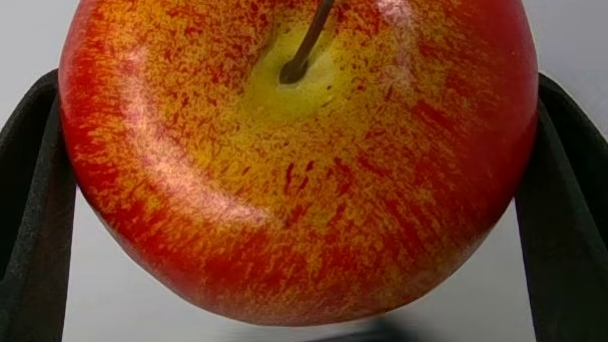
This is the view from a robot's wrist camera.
Input: What is the depth value of the surface at (342, 84), in mm? Number only.
Output: 95
Input: How much greater is the camera distance to the surface at (493, 313) than to the surface at (302, 12), in mm? Number only.
Output: 184
Input: Depth estimate for the surface at (595, 4), please. [mm] Number only.
Output: 337
Input: From where this photo was taken, how far away is the surface at (406, 288), in mm? Number only.
Output: 100
Input: From where this photo was taken, how far away is the surface at (337, 125), in mm? Number only.
Output: 94
Input: How far back from the lens is the surface at (348, 208), in mm? Number only.
Output: 93
